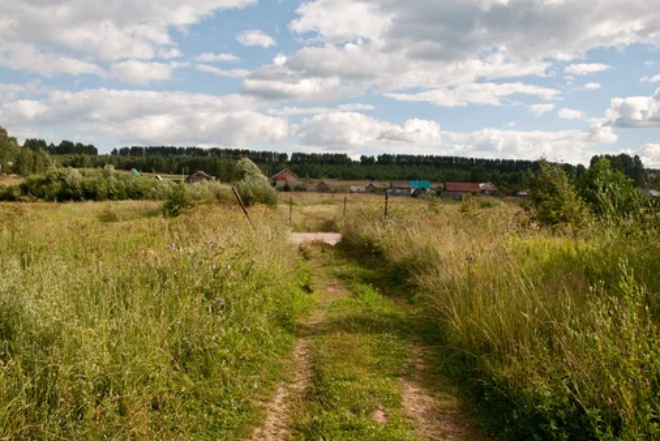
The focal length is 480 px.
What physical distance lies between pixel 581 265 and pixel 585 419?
11.4 feet

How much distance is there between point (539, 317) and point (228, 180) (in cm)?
3014

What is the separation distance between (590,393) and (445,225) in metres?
8.60

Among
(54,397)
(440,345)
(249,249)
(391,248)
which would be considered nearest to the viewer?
(54,397)

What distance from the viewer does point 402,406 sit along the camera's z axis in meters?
4.39

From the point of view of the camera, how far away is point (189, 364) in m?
4.43

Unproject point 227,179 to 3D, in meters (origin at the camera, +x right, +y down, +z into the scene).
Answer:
(-7.29, -2.93, 34.39)

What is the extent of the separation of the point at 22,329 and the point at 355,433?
8.66 feet

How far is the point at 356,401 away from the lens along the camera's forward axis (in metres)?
4.33

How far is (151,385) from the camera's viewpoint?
3.82m

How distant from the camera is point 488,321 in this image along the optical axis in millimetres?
5318

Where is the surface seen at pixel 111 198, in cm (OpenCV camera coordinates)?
(-1890, -187, 4202)

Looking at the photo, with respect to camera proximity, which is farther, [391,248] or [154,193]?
[154,193]

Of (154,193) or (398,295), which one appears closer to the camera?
(398,295)

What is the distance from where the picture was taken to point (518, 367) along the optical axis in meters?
4.27

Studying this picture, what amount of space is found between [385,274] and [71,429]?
8244 mm

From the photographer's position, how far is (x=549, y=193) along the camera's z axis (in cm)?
1107

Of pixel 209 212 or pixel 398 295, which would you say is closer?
pixel 398 295

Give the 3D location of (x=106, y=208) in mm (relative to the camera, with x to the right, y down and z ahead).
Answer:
(-11534, -645, 25063)

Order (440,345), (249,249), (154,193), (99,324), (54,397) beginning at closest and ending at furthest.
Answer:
(54,397), (99,324), (440,345), (249,249), (154,193)

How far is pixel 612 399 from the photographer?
3302 millimetres

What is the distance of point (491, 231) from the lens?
10007 millimetres

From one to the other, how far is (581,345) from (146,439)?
11.2 feet
